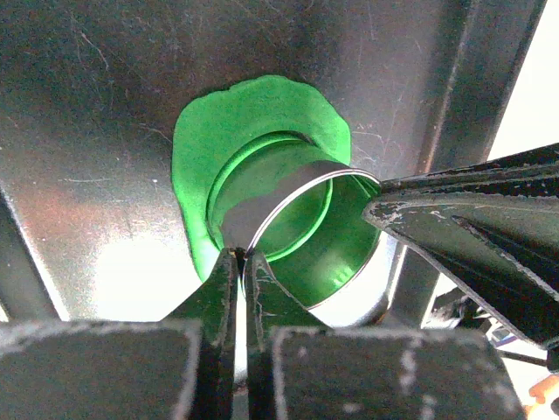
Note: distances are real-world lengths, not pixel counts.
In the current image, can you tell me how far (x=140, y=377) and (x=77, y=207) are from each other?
12.7 cm

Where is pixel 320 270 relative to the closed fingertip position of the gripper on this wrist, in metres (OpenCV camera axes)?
(0.035, 0.011, 0.036)

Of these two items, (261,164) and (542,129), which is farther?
(542,129)

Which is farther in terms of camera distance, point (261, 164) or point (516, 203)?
point (261, 164)

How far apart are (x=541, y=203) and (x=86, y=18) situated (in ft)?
0.490

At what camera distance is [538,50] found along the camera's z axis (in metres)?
0.227

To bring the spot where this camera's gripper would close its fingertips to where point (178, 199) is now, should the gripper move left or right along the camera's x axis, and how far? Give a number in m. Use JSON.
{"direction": "left", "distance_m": 0.028}

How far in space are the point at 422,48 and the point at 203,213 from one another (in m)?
0.129

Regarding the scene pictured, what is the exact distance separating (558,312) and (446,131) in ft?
0.385

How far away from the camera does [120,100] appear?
0.127 meters

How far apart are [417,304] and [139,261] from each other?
8.18 inches

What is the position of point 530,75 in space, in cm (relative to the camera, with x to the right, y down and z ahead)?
(14.9, -8.0, 23.6)

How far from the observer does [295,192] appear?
5.38 inches

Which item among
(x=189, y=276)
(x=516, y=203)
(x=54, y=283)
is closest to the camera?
(x=516, y=203)

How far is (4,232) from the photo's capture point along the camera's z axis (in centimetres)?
12.4

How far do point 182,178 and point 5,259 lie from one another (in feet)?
0.230

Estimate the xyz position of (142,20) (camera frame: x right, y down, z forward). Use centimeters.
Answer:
(-4.5, -6.1, 11.8)

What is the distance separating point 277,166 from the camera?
14.9cm

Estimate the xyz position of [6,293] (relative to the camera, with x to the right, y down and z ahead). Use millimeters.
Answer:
(-96, 29, 123)

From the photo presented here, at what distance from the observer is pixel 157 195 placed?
15.3 centimetres

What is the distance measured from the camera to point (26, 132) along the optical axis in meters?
0.117

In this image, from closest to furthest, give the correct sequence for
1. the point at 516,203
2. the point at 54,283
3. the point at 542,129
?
the point at 516,203
the point at 54,283
the point at 542,129

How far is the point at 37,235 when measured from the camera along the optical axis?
0.445 feet

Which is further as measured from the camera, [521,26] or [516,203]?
[521,26]

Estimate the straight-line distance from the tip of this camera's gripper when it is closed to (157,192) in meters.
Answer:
0.044

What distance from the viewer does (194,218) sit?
0.164 metres

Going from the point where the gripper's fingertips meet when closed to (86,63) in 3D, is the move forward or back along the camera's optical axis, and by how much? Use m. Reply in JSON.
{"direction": "back", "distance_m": 0.033}
